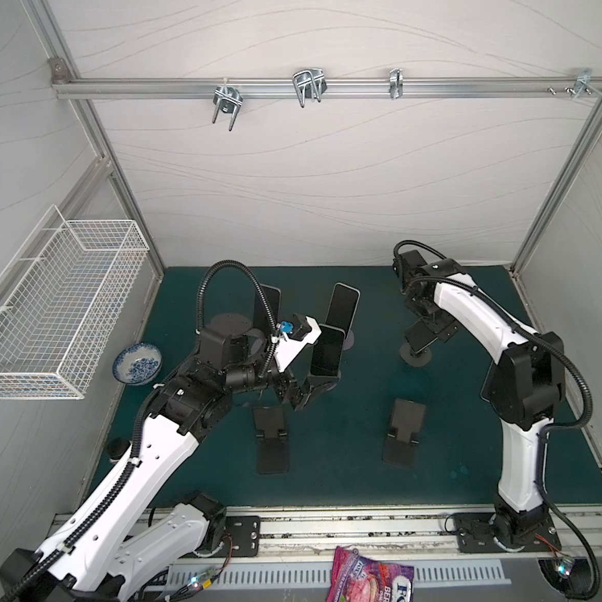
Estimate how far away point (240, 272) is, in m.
0.539
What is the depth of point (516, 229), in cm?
117.1
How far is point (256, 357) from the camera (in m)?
0.595
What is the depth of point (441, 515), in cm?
79.0
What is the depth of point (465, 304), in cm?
62.7
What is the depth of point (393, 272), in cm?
81.2
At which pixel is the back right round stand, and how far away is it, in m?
(420, 358), 1.031 m
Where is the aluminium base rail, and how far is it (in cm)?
(411, 532), 76.9 cm
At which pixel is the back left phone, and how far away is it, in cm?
(265, 307), 55.2 cm
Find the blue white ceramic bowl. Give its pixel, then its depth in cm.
(145, 360), 99.8 cm
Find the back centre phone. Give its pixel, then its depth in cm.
(344, 300), 97.2 cm
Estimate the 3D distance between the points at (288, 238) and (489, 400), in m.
0.776
